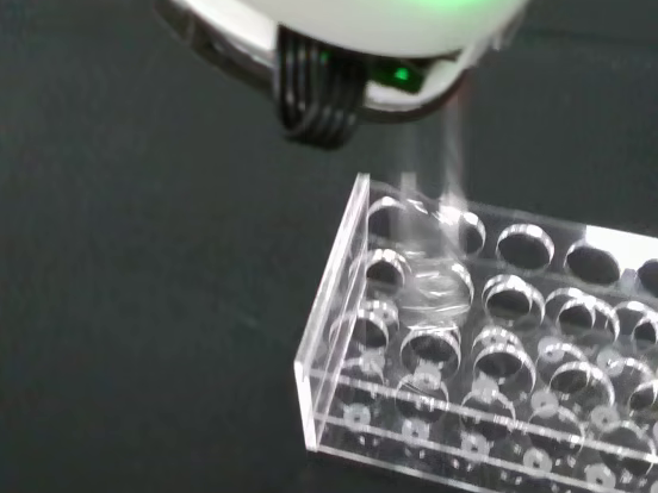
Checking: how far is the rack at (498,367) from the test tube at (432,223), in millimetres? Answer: 81 millimetres.
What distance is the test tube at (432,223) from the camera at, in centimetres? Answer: 35.2 centimetres.
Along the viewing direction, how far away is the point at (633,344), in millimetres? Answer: 310 millimetres.
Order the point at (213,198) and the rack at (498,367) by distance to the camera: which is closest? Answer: The rack at (498,367).
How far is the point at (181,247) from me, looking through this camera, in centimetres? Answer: 35.0 centimetres.
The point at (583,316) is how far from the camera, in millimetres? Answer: 319 millimetres.
